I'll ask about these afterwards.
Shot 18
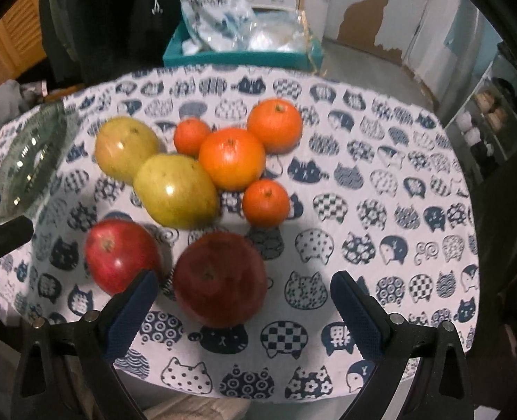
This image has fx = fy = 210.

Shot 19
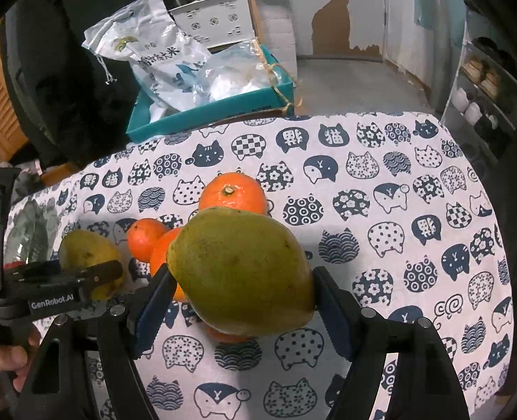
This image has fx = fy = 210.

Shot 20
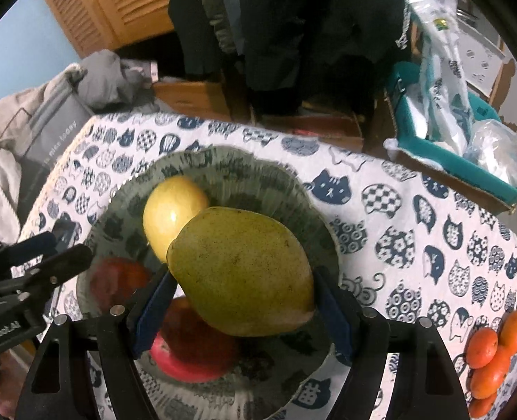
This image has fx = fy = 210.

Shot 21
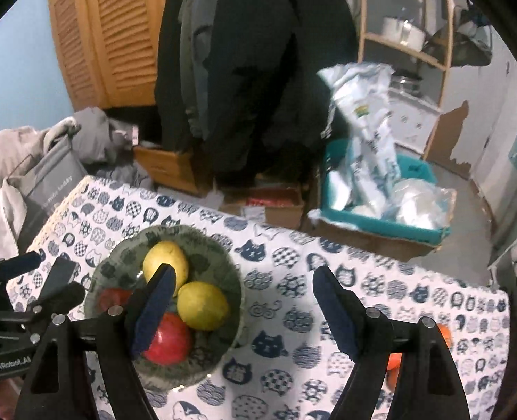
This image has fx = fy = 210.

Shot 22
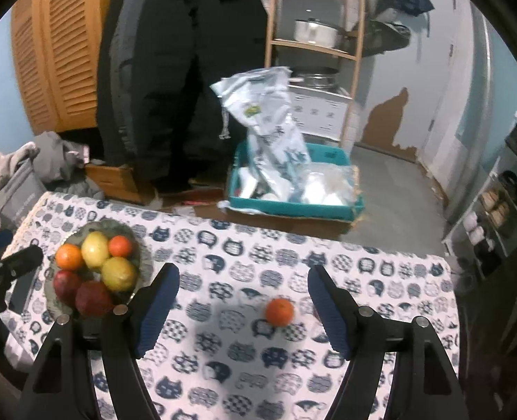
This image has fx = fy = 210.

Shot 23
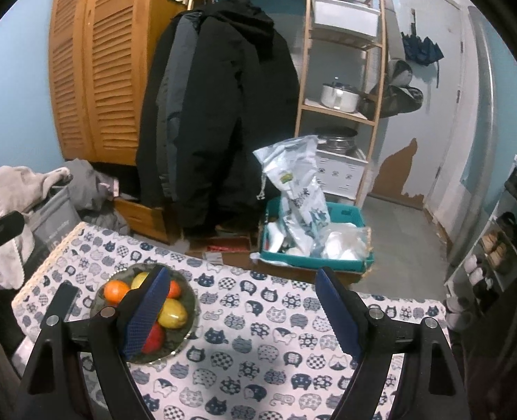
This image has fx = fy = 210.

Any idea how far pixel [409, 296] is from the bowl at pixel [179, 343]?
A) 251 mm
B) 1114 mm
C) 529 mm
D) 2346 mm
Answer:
B) 1114 mm
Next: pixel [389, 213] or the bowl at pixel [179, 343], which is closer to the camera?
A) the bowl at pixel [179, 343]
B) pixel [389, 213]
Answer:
A) the bowl at pixel [179, 343]
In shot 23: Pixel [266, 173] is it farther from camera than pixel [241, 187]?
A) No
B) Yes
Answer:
A) No
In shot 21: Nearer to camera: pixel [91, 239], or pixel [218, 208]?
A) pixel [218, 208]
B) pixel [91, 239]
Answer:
B) pixel [91, 239]
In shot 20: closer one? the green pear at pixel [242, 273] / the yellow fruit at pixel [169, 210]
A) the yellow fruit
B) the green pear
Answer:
B) the green pear
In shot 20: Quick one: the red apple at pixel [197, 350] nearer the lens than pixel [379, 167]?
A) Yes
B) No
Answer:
A) Yes
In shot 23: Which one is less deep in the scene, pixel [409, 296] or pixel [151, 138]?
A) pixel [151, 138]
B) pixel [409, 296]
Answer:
A) pixel [151, 138]
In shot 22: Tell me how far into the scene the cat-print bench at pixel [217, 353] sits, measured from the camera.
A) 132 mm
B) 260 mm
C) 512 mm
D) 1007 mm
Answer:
B) 260 mm
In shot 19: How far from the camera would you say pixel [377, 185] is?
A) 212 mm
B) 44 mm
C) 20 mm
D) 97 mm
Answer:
A) 212 mm
